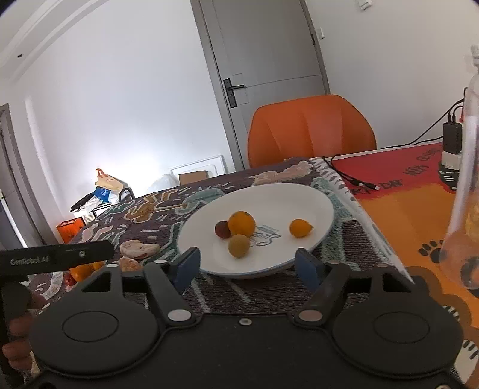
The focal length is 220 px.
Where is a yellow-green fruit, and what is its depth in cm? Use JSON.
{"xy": [238, 245], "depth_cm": 26.2}
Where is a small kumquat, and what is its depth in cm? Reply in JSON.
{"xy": [299, 227], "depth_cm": 26.7}
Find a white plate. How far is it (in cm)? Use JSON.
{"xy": [314, 203], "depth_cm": 29.7}
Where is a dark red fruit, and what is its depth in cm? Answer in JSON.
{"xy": [222, 229], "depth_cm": 31.2}
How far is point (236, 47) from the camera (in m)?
1.425
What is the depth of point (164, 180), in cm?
172.4
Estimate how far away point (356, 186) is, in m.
0.379
